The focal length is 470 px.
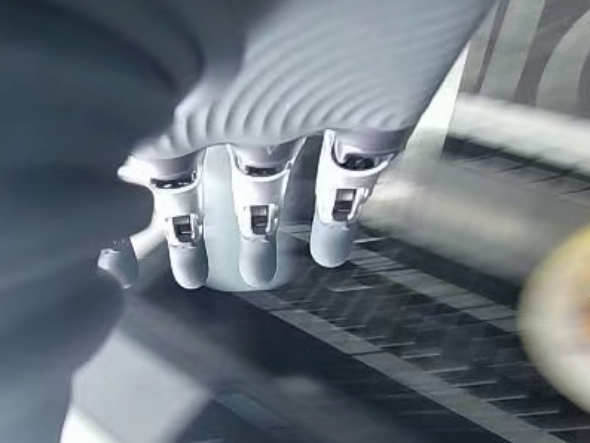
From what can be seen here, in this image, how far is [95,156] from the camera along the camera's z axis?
5.8 centimetres

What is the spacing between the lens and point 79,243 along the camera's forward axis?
0.059m

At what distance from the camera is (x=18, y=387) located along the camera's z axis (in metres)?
0.059

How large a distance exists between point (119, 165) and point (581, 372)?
38.4 centimetres

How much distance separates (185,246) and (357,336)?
22.5 cm

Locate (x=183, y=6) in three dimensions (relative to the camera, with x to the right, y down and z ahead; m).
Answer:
(-0.014, -0.026, 0.058)

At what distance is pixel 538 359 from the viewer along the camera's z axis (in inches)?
14.73

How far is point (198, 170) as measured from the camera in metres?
0.146

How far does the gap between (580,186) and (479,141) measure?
0.090m

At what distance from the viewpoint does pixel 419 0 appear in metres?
0.072

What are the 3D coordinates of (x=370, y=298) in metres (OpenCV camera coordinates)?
(0.059, 0.061, 0.384)

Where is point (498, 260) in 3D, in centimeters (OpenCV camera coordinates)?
(16.3, 3.4, 42.0)

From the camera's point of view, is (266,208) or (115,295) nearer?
(115,295)

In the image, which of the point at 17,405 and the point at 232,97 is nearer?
the point at 17,405

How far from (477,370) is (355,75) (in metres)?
0.332

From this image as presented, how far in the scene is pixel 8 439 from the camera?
61 mm

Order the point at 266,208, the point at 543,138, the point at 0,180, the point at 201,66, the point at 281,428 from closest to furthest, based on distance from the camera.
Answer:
the point at 0,180 < the point at 201,66 < the point at 266,208 < the point at 281,428 < the point at 543,138

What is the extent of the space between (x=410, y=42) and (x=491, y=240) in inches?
15.12

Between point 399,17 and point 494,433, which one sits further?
point 494,433

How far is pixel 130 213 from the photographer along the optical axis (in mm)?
68

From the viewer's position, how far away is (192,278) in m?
0.188

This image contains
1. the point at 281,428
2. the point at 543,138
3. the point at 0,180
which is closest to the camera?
the point at 0,180
